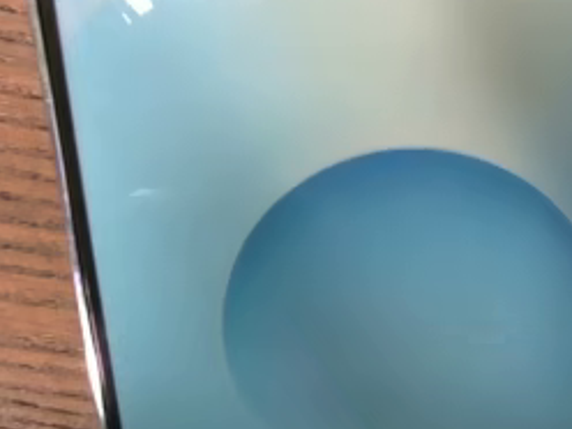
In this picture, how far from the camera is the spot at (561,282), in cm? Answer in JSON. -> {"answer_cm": 7.0}
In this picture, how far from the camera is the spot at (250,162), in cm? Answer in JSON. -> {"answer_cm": 7.2}
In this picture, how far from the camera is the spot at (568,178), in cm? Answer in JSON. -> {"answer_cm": 6.8}
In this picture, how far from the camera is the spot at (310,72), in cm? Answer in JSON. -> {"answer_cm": 6.9}
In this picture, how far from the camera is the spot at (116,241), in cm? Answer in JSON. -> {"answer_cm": 7.7}
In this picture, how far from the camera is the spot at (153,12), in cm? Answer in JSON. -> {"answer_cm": 7.0}
